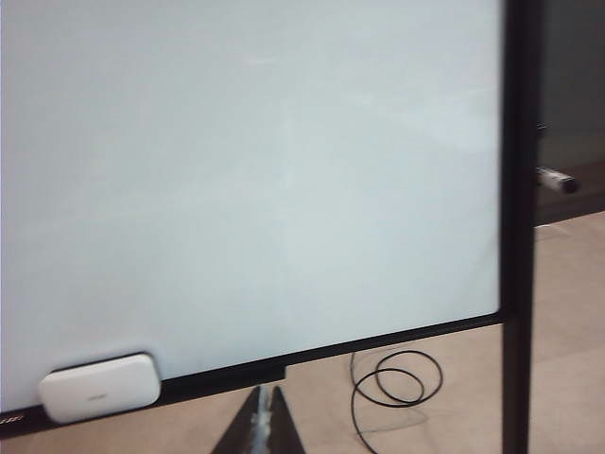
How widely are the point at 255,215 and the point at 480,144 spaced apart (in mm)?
256

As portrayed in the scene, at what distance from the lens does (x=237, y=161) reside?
17.66 inches

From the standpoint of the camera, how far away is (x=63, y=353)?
504mm

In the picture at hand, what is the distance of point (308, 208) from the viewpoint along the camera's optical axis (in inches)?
18.64

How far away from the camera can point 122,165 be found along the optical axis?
0.44 m

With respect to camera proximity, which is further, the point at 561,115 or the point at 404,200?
the point at 561,115

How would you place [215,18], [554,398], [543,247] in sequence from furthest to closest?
1. [543,247]
2. [554,398]
3. [215,18]

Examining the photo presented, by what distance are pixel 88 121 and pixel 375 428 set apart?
3.807ft

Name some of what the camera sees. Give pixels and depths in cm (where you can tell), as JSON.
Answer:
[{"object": "black stand post", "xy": [520, 237], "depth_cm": 49.3}, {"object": "coiled black cable", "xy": [392, 379]}]

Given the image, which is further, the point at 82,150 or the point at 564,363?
the point at 564,363

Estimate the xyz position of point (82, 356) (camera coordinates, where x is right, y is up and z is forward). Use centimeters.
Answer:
(-26.5, -15.3, 50.8)

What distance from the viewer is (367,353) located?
1.57m

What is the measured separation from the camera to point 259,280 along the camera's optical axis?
49.8 centimetres

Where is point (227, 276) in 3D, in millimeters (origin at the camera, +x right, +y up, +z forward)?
(-92, -58, 492)

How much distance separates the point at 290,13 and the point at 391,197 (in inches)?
8.38

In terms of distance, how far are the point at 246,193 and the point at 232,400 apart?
47.84 inches

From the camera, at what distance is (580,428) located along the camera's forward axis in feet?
3.70

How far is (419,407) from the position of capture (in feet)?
4.28
